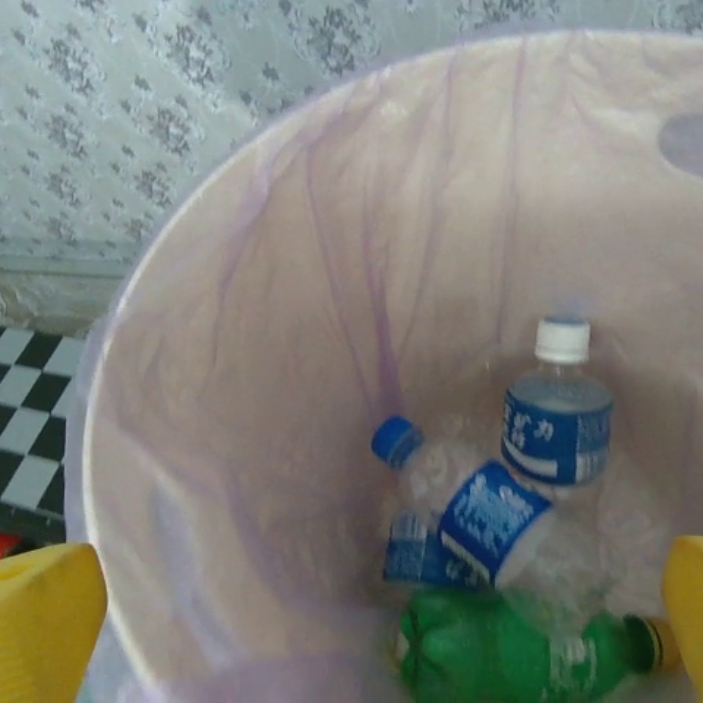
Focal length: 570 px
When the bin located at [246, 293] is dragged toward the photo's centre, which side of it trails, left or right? Left
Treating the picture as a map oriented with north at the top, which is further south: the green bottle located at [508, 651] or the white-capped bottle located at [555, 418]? The green bottle
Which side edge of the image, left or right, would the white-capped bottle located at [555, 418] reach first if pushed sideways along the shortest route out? Right
